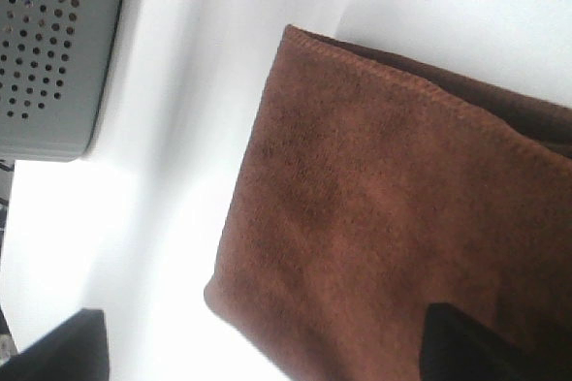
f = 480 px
Should the end effector go left or right so it's aligned with the grey perforated basket seen at (x=28, y=79)?
Left.
By how much should the gripper move forward to bring its tips level with the grey perforated basket seen at (x=28, y=79)? [centimetres]
24.3 centimeters.
